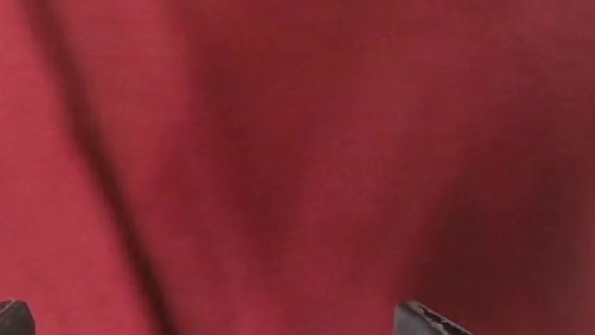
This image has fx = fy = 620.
**How much does the wrist need to advance for the fingertips to be even with the maroon cloth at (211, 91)?
a: 2 inches
b: 4 inches
c: 17 inches
d: 8 inches**
a

